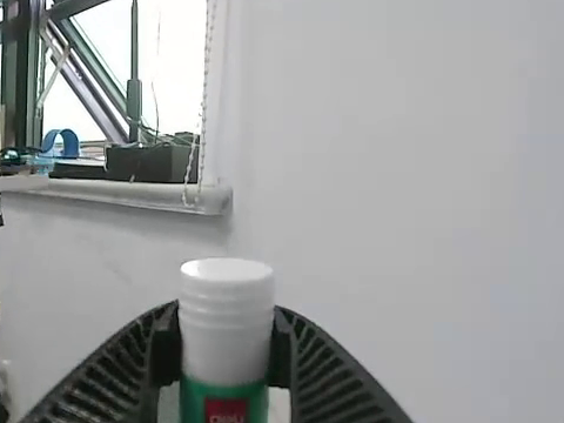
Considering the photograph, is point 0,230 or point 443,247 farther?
point 0,230

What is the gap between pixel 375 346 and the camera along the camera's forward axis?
0.49 m

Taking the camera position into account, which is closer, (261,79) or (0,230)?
(261,79)

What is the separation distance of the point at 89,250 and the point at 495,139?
0.66m

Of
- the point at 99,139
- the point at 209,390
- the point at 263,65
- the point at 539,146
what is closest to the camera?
the point at 209,390

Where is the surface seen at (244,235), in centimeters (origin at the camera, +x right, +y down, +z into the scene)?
(-4.3, 2.8, 61.1)

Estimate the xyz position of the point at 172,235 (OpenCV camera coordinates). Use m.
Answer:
(-0.147, 0.032, 0.704)

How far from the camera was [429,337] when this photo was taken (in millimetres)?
455

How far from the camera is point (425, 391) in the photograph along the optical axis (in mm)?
457

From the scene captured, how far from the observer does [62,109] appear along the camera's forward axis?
1651 mm

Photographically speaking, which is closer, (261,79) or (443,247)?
(443,247)

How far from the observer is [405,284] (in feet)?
1.55

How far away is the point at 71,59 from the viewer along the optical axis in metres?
1.57

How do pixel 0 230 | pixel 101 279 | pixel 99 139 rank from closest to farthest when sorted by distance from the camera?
pixel 101 279 → pixel 0 230 → pixel 99 139

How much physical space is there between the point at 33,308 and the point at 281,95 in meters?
0.71

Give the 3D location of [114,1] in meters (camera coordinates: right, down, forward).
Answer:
(-0.428, -0.537, 1.341)

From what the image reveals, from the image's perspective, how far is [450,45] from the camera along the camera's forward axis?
45.0 cm

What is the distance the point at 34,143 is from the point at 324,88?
4.242 ft

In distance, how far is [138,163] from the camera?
2.556 ft

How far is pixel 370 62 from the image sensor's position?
1.645ft

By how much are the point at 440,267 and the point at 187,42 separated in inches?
28.82

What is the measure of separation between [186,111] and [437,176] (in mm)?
646

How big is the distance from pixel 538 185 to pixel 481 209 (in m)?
0.05
